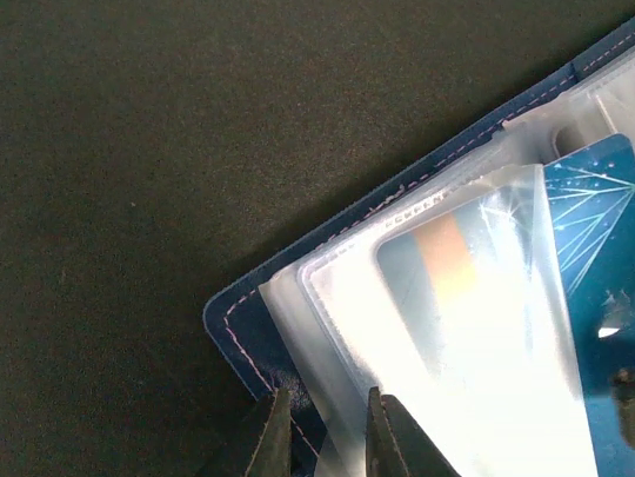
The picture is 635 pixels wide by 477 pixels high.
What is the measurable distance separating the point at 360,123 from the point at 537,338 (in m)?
0.063

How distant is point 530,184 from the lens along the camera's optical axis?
0.098 meters

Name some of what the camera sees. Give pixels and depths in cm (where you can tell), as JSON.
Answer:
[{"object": "card holder", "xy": [241, 325], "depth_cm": 9.2}, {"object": "clear sleeves", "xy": [476, 362]}]

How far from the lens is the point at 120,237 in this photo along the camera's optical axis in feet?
0.284

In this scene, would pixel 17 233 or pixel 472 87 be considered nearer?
pixel 17 233

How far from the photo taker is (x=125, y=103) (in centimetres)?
8.6

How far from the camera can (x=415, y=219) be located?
97 mm

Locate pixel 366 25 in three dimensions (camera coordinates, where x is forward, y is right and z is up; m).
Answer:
(0.100, 0.010, 0.045)

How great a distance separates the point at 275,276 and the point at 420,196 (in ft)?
0.116

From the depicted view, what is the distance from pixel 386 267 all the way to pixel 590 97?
2.58 inches

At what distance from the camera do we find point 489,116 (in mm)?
109

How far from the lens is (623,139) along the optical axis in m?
0.092

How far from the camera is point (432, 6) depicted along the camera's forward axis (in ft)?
0.343

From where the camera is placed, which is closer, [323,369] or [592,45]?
[323,369]

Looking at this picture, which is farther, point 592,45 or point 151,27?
point 592,45

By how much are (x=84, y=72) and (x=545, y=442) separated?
0.419ft

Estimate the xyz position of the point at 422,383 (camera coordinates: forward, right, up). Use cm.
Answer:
(10.0, 2.3, -3.2)

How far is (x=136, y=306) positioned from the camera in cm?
8.8
